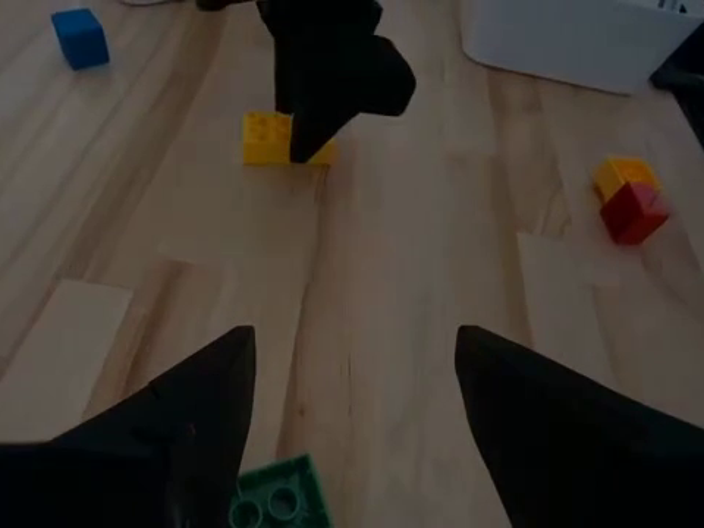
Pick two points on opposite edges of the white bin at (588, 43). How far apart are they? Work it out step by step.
True size ≈ 18.2 cm
Edges: (464, 46), (676, 46)
Apparent size = 676 − 464 = 212 px
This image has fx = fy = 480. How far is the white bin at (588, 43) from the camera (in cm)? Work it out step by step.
Distance from the camera = focal length × true size ÷ apparent size = 480 × 18.2 ÷ 212 = 41.2 cm
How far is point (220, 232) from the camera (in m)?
0.296
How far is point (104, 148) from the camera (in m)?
0.323
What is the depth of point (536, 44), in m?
0.429
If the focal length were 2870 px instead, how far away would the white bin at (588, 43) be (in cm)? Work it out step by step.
Distance from the camera = focal length × true size ÷ apparent size = 2870 × 18.2 ÷ 212 = 246.4 cm
